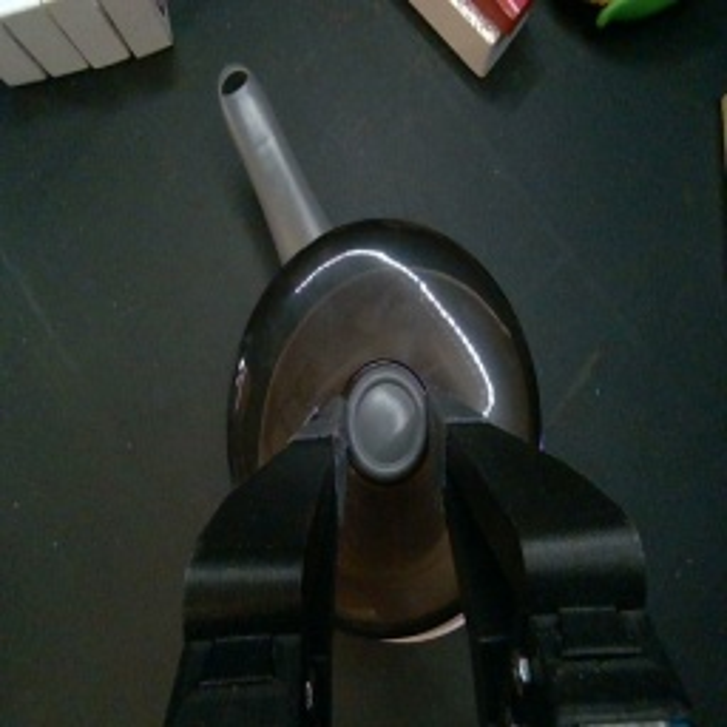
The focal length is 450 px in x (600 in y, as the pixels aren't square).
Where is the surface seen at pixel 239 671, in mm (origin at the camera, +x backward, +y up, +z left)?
(-69, -36, 19)

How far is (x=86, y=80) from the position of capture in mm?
244

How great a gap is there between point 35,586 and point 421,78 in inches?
10.42

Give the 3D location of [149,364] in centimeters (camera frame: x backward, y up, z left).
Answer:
(-21.8, 0.0, 10.5)

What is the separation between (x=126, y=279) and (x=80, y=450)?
0.07 m

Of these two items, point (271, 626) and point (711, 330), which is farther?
point (711, 330)

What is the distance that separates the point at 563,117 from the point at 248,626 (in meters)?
0.23

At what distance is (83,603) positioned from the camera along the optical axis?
0.20 m

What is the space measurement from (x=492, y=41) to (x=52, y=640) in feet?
0.96

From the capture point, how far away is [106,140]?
238 mm

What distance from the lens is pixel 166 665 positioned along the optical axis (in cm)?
19.8

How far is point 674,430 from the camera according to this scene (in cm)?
19.6

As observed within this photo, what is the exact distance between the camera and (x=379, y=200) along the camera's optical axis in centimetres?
22.1

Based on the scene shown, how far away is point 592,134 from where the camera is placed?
21.8 cm

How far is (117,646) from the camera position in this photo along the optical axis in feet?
0.66

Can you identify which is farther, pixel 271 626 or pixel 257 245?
pixel 257 245

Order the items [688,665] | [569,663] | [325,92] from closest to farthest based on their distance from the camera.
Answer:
[569,663] < [688,665] < [325,92]

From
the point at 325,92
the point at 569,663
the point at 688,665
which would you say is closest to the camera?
the point at 569,663

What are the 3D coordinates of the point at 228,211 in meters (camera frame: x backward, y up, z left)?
(-0.227, 0.058, 0.068)

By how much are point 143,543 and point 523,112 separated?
24.2cm

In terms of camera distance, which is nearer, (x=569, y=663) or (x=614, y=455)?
(x=569, y=663)

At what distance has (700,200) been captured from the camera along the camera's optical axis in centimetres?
21.0

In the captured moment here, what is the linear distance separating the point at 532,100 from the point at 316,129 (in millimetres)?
110
